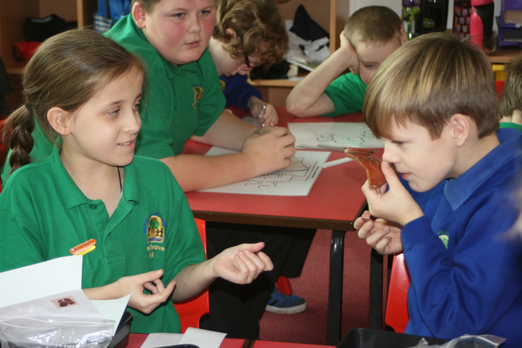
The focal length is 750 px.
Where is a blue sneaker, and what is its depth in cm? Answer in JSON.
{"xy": [285, 303], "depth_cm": 183.2}
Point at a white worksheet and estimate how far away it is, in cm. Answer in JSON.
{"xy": [277, 178], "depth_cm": 148.4}
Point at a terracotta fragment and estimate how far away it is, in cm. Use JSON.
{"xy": [368, 165], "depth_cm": 118.4}
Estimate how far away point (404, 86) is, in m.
1.11
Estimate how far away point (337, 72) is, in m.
1.90
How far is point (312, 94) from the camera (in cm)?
188.4
